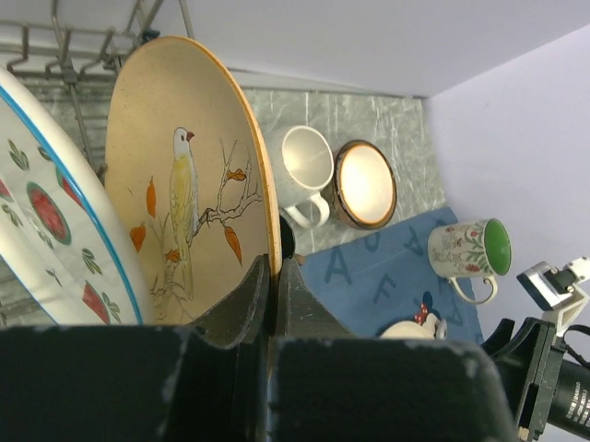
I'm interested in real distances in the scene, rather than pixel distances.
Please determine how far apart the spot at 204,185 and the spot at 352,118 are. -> ~0.479 m.
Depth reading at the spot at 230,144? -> ~0.168 m.
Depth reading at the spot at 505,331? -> ~0.377 m.
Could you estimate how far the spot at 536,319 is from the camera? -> ~0.279 m.
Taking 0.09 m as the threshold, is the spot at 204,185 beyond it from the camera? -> Yes.
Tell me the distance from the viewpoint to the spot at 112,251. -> ~0.150 m.
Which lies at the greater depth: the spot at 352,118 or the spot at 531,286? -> The spot at 352,118.
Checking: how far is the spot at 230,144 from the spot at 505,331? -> ~0.361 m.
